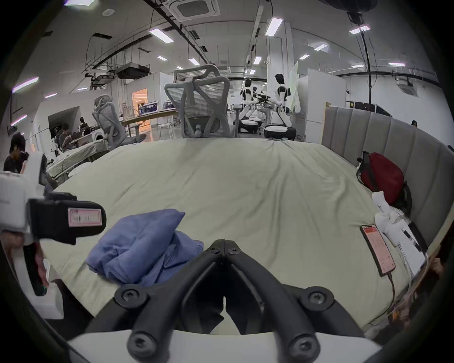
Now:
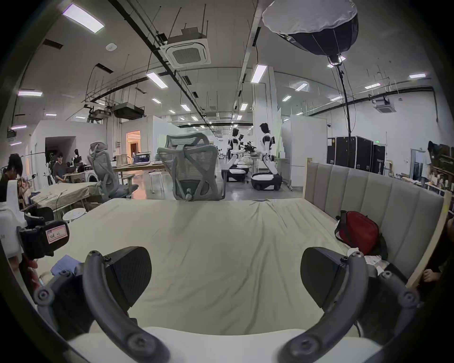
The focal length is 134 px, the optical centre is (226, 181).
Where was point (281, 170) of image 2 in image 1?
[295, 125]
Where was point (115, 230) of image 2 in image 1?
[118, 166]
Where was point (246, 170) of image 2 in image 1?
[259, 123]
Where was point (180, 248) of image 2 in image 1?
[186, 171]
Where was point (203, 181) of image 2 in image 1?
[214, 117]
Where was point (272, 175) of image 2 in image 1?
[285, 127]
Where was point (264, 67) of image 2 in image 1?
[280, 21]
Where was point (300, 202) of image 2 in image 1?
[318, 147]
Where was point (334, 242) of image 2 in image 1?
[357, 183]
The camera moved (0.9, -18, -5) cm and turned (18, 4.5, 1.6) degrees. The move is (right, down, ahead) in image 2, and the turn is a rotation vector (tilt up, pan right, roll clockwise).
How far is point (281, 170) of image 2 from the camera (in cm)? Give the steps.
Match in image 1: (295, 125)
Lens distortion: too large to triangulate
Depth by eye ~ 356.6 cm
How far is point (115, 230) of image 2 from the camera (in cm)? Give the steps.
Match in image 1: (118, 166)
Lens distortion: too large to triangulate
Depth by eye ~ 60.2 cm
